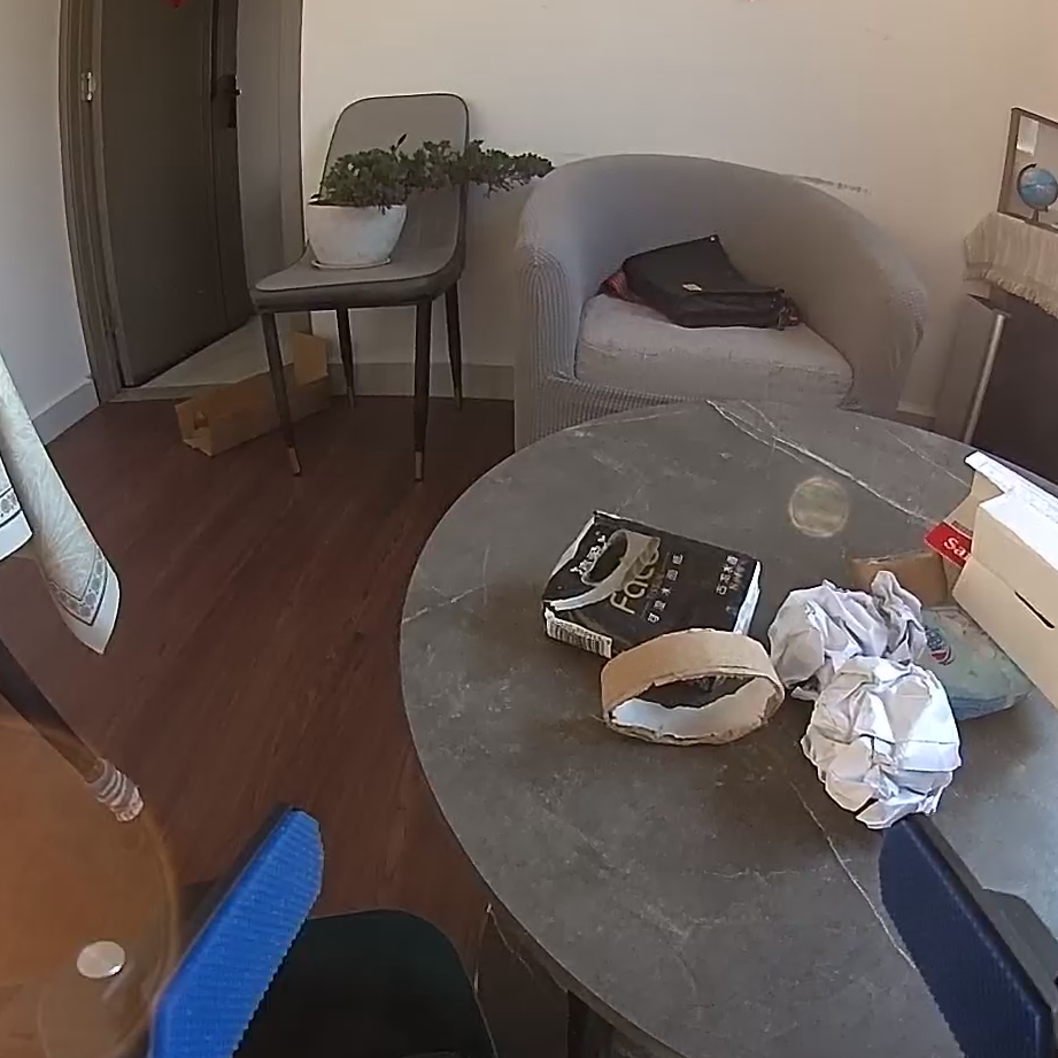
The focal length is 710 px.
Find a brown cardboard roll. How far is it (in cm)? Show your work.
Location: (680, 655)
Opposite edges: (601, 690), (780, 684)
Apparent size = √((780 − 601)² + (690 − 684)²) = 179 px
Physical size ≈ 5.9 cm
Depth = focal length × physical size ÷ apparent size = 710 × 5.9 ÷ 179 = 23.4 cm
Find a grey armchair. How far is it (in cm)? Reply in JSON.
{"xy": [591, 354], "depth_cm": 109.7}
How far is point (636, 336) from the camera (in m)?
1.130
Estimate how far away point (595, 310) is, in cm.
125.5
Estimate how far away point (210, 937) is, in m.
0.071
